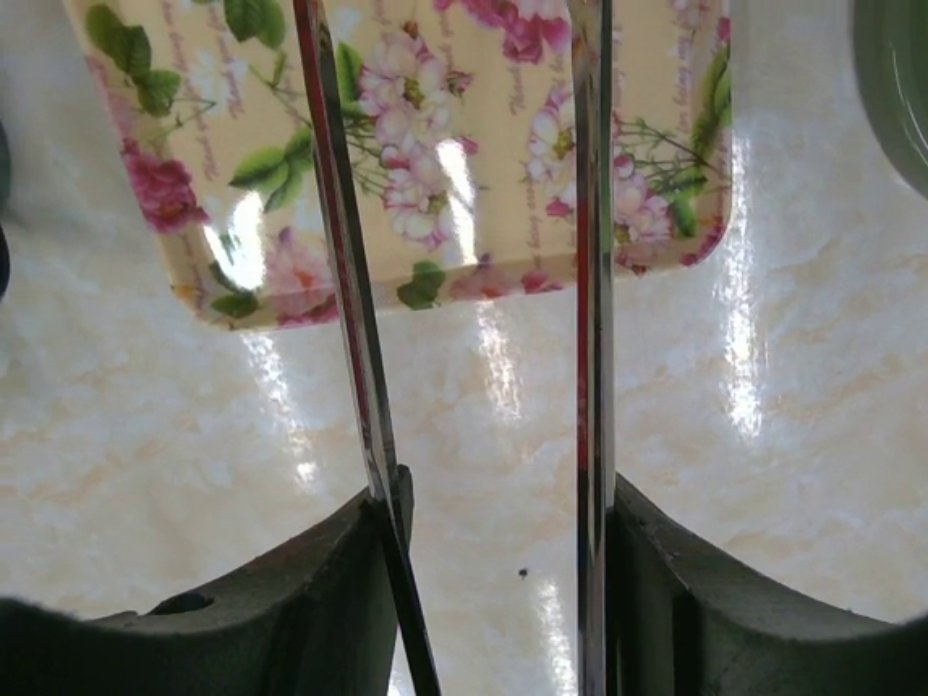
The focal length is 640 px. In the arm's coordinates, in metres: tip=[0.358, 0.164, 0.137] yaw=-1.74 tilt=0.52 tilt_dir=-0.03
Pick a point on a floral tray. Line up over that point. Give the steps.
Floral tray: at (455, 89)
Spot straight below the gripper: (528, 340)
Error right in the picture ≈ -0.027 m
Error up in the picture ≈ 0.094 m
Picture right, in the arm's axes = (cos(yaw), sin(yaw)) = (cos(-1.74), sin(-1.74)) = (-0.168, -0.986)
Picture up, in the arm's axes = (-sin(yaw), cos(yaw)) = (0.986, -0.168)
Move = error right × picture right + error up × picture up = -0.027 × (-0.168, -0.986) + 0.094 × (0.986, -0.168) = (0.097, 0.011) m
Goal = tip + move = (0.358, 0.164) + (0.097, 0.011) = (0.455, 0.175) m
Distance to move = √(0.097² + 0.011²) = 0.098 m
Lined up to begin with (within 0.02 m)? 0.098 ≥ 0.02, so no
